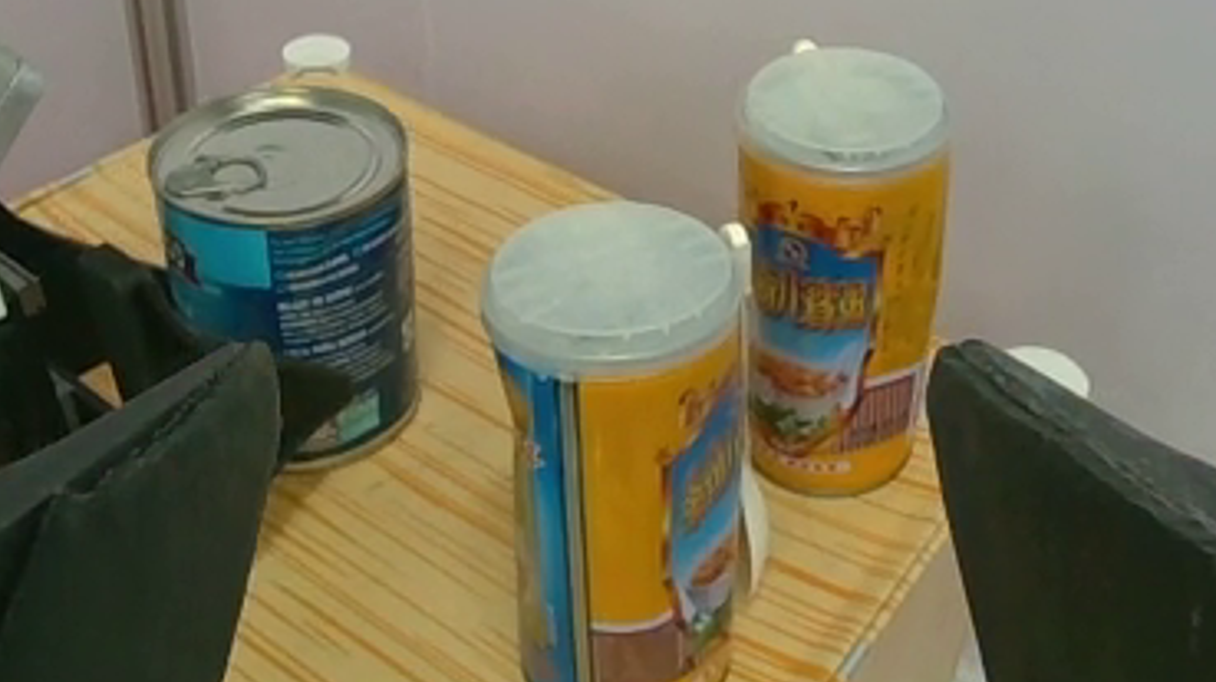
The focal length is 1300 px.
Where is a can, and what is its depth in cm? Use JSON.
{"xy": [611, 298], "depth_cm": 31.5}
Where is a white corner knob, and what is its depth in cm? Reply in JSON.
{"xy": [318, 51], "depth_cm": 68.0}
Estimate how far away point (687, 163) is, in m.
0.70
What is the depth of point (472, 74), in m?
0.75
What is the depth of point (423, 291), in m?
0.54
